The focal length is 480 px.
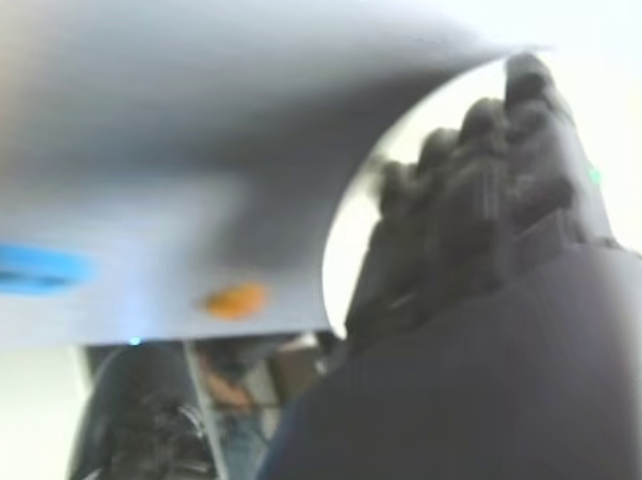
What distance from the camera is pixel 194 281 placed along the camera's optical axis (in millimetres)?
293

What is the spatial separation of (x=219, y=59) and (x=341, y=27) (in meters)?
0.04

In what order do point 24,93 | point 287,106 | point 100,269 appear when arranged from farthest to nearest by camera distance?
point 100,269, point 287,106, point 24,93

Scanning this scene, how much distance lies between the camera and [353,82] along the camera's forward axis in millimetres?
169

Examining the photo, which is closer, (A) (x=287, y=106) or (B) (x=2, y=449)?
(A) (x=287, y=106)

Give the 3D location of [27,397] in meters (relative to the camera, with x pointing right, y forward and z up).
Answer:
(-0.304, 0.532, -0.164)

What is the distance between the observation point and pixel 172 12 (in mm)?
122

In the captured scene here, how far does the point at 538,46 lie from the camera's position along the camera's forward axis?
0.18 m

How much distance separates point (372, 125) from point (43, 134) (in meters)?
0.11

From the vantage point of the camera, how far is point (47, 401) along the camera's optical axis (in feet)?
1.77

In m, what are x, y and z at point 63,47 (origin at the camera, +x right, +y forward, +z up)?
(-0.059, 0.122, 0.044)

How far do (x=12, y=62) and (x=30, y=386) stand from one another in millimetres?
517

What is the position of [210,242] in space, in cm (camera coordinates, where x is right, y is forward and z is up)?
(-5.5, 25.3, -0.2)

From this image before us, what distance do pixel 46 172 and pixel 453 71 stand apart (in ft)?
0.46

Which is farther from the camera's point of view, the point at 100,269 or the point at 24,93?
the point at 100,269

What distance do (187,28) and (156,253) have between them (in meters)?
0.14

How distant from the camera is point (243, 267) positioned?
0.30m

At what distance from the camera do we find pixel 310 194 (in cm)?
23.7

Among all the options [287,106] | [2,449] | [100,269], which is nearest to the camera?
[287,106]

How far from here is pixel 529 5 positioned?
16.0 cm

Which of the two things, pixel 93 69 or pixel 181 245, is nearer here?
pixel 93 69

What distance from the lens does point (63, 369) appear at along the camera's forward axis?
0.56m
